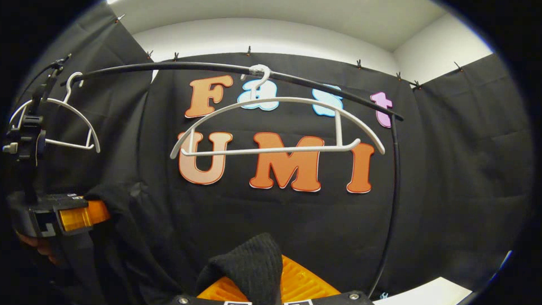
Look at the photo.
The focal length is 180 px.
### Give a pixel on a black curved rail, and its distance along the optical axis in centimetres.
(x=239, y=69), 33.5 cm

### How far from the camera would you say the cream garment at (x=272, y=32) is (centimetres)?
cream garment not found

